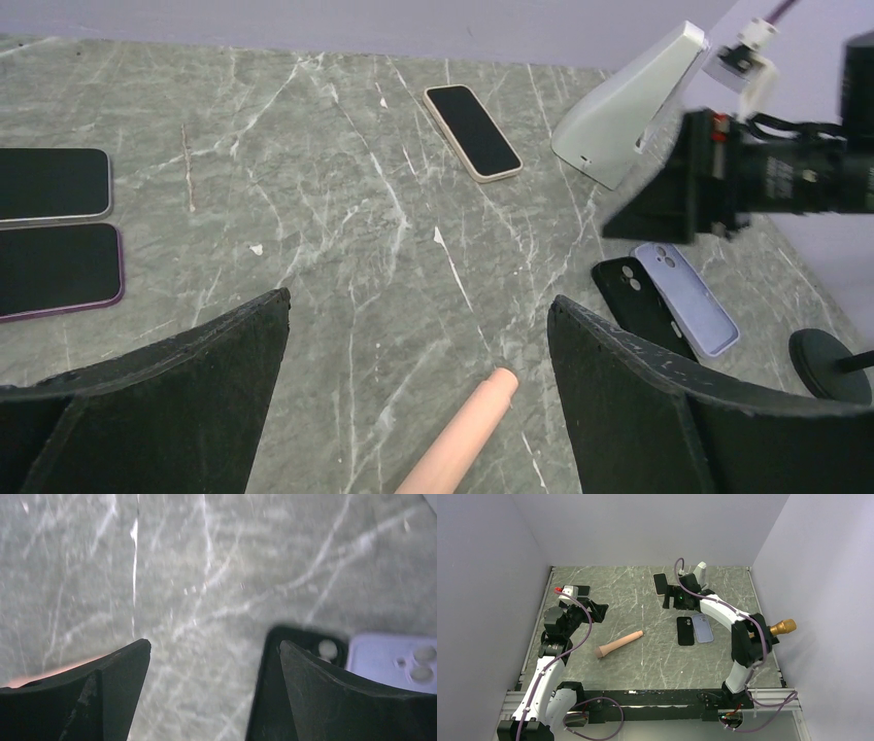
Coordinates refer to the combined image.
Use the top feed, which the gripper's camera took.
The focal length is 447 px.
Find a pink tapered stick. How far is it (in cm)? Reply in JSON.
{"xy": [459, 437], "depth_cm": 33.7}
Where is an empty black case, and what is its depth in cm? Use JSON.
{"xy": [631, 297], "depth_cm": 51.3}
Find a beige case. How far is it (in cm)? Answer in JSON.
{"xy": [472, 131], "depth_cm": 55.6}
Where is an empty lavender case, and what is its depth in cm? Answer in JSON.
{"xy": [685, 299], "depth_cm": 54.3}
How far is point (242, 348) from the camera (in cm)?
11.3
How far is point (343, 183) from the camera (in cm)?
46.0
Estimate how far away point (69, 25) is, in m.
0.432
